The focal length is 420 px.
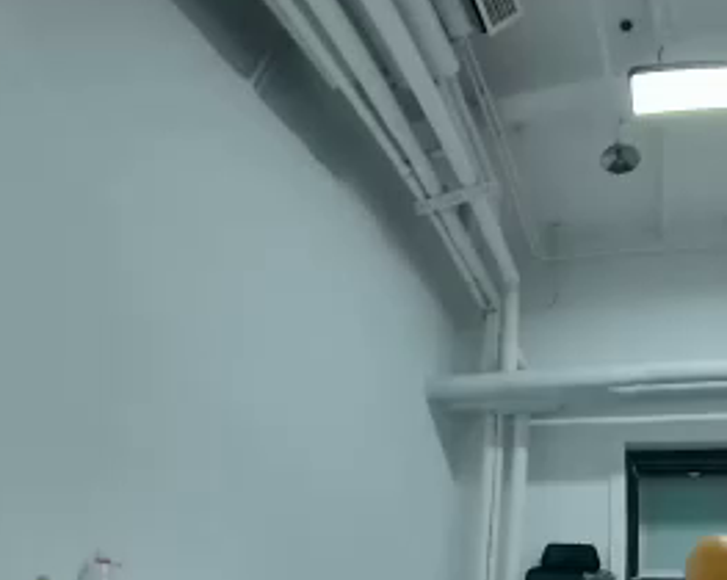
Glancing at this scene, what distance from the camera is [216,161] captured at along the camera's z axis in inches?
62.70

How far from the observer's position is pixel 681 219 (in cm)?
258.5

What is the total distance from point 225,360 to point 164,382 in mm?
240

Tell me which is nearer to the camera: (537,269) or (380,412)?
(380,412)

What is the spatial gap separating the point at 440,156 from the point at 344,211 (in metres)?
0.539

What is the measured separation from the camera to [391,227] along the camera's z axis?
2563mm

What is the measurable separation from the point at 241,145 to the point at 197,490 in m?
1.239

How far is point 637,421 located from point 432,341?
1467mm

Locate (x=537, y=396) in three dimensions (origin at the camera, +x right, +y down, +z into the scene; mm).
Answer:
(977, 571, 2179)

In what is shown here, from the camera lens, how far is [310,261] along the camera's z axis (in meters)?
1.918

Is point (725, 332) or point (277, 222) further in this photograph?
point (725, 332)

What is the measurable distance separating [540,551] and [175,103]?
2840 millimetres

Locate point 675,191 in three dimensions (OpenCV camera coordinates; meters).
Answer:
(2.023, -0.826, 2.441)

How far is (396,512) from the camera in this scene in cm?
198.9

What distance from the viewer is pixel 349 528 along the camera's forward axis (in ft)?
5.500

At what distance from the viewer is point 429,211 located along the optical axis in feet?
7.540

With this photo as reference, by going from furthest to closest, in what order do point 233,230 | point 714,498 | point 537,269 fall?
point 537,269
point 714,498
point 233,230

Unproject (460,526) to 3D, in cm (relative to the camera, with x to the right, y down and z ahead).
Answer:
(59.9, 157.3, 244.6)

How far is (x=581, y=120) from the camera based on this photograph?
7.705 feet

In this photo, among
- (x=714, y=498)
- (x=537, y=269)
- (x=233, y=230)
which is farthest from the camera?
(x=537, y=269)

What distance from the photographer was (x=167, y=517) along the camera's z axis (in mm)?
1093

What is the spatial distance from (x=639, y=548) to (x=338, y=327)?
7.768 feet

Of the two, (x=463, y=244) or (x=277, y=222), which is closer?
(x=277, y=222)
